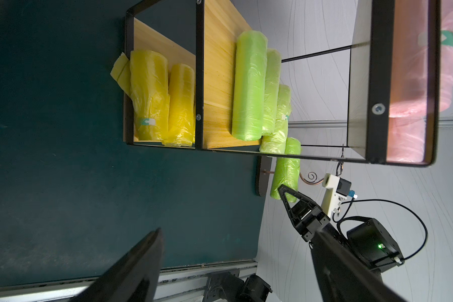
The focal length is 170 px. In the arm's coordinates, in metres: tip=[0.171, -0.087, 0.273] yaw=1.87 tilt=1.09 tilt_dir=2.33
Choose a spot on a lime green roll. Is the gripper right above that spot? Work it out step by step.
Lime green roll: pixel (274, 58)
Where the gripper would land: (67, 179)
Error right in the picture ≈ 0.194 m
Error up in the picture ≈ 0.169 m
Picture right, in the arm's axes = (cos(yaw), sin(yaw)) = (cos(1.87), sin(1.87)) = (-0.295, 0.956)
Picture up, in the arm's axes = (-sin(yaw), cos(yaw)) = (-0.956, -0.295)
Move = error right × picture right + error up × picture up = 0.194 × (-0.295, 0.956) + 0.169 × (-0.956, -0.295) = (-0.219, 0.136) m
New position = tip + move = (0.171, -0.087) + (-0.219, 0.136) = (-0.048, 0.049) m
Length of the move = √((-0.219)² + 0.136²) = 0.258 m
Lined up (within 0.02 m)? 0.258 ≥ 0.02, so no
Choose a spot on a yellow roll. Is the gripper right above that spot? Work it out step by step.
Yellow roll: pixel (150, 97)
Where the gripper would land: (67, 179)
Error right in the picture ≈ 0.078 m
Error up in the picture ≈ 0.108 m
Picture right, in the arm's axes = (cos(yaw), sin(yaw)) = (cos(1.87), sin(1.87)) = (-0.295, 0.956)
Picture up, in the arm's axes = (-sin(yaw), cos(yaw)) = (-0.956, -0.295)
Move = error right × picture right + error up × picture up = 0.078 × (-0.295, 0.956) + 0.108 × (-0.956, -0.295) = (-0.126, 0.043) m
New position = tip + move = (0.171, -0.087) + (-0.126, 0.043) = (0.045, -0.044) m
Length of the move = √((-0.126)² + 0.043²) = 0.133 m
Lined up (within 0.02 m)? 0.133 ≥ 0.02, so no
